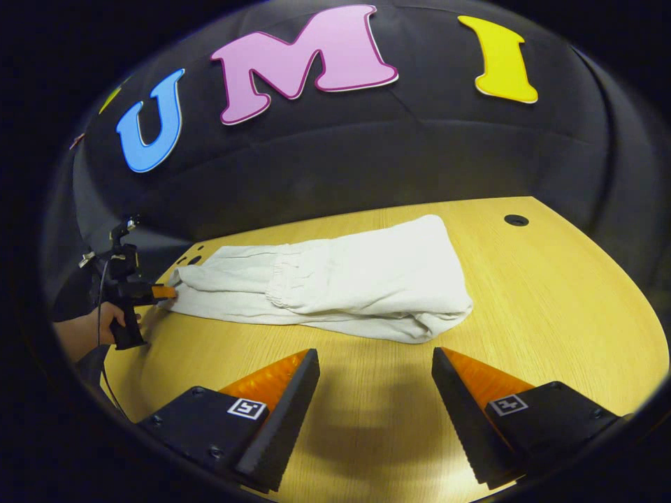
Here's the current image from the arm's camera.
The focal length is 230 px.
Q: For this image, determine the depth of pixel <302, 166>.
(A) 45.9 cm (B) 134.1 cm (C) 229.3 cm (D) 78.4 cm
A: A
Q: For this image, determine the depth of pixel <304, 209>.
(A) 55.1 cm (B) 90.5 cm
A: A
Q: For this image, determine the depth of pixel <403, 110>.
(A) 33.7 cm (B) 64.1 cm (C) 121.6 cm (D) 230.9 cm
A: A
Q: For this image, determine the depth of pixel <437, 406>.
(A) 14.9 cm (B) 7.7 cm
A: A
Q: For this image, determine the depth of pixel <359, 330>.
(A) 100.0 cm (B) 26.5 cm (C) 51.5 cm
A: B
